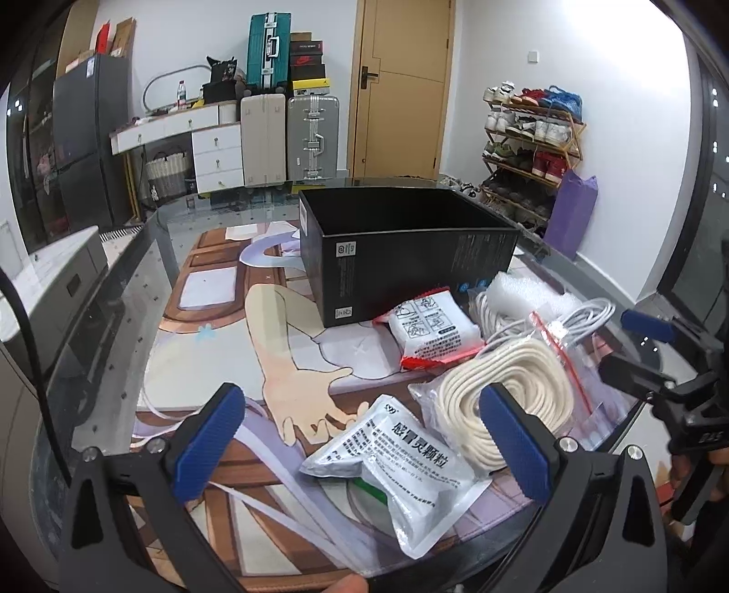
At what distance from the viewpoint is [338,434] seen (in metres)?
0.144

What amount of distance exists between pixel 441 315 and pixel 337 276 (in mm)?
77

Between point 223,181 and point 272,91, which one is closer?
point 272,91

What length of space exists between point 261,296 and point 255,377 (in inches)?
3.52

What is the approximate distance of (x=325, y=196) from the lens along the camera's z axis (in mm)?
263

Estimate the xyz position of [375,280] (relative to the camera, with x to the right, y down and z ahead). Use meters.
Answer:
(0.009, -0.016, 0.200)

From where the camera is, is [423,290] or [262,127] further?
[262,127]

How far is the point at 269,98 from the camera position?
1.371 m

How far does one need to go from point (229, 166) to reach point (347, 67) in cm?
128.9

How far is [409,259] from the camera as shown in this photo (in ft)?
0.650

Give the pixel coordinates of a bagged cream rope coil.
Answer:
(545, 380)

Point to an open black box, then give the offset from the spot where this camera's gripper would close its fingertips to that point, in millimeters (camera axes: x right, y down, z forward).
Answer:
(410, 247), offset (33, -74, 61)

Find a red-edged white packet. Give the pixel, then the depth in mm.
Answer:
[433, 331], 181 mm

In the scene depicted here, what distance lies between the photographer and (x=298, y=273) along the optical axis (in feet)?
0.885

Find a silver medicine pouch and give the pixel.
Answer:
(397, 461)

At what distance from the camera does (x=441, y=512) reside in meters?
0.096

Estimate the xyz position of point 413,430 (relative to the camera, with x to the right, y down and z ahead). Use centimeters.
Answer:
(2.7, 6.9, 13.9)

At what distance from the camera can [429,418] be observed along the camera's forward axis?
0.501ft

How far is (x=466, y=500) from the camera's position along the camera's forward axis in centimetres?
10.3

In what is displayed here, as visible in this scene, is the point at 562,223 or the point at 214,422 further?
the point at 562,223

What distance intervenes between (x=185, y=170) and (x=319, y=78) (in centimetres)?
113.3

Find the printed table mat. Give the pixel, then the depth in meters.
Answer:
(219, 347), 0.186 meters
